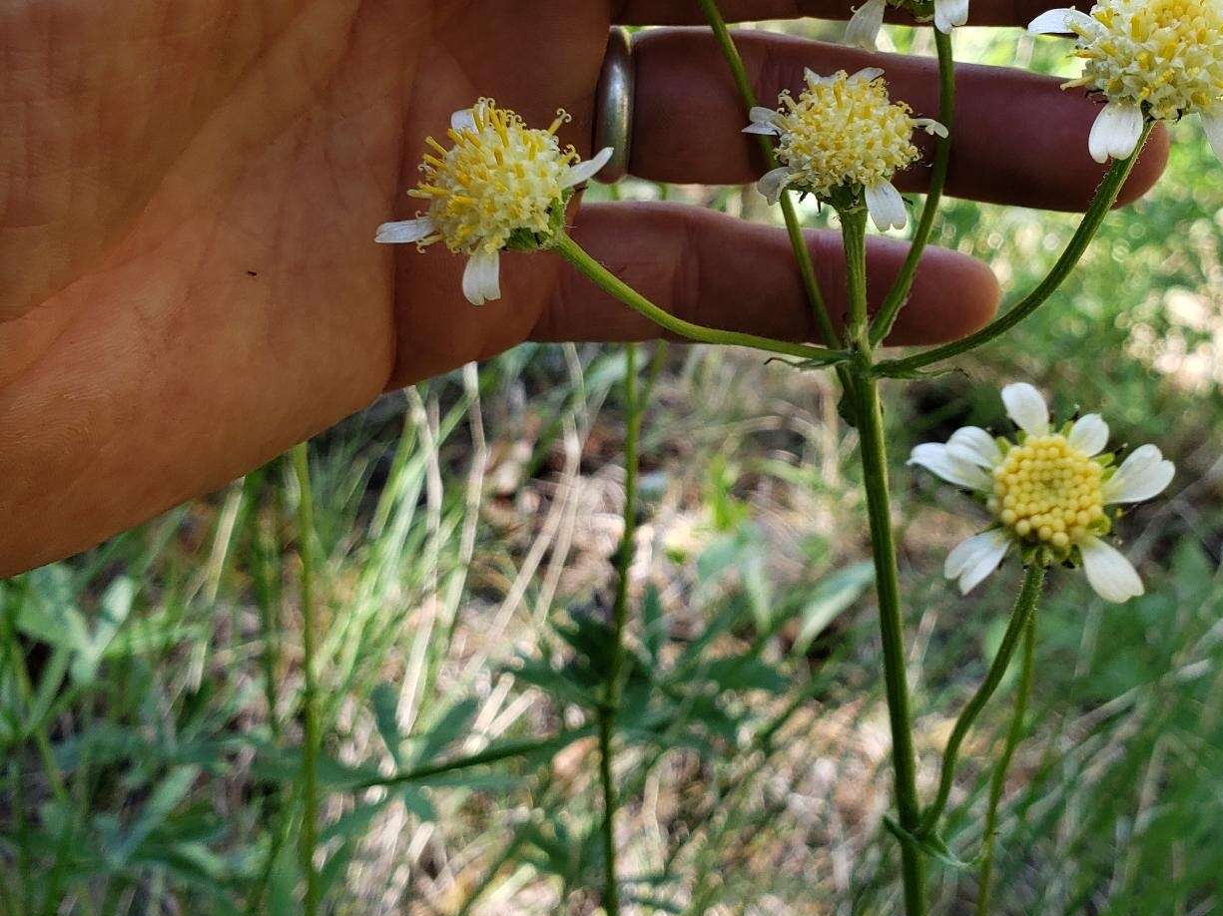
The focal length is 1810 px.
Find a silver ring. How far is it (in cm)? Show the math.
Pixel: (616, 104)
Edge pixels: (612, 184), (618, 27)
Apparent size = √((618 − 612)² + (184 − 27)²) = 157 px
Physical size ≈ 1.9 cm
Distance = focal length × physical size ÷ apparent size = 1810 × 1.9 ÷ 157 = 21.9 cm
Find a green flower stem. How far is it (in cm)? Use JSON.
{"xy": [741, 84], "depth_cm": 17.4}
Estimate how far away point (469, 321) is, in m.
0.23
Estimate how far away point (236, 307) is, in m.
0.21
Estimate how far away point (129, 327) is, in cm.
19.9
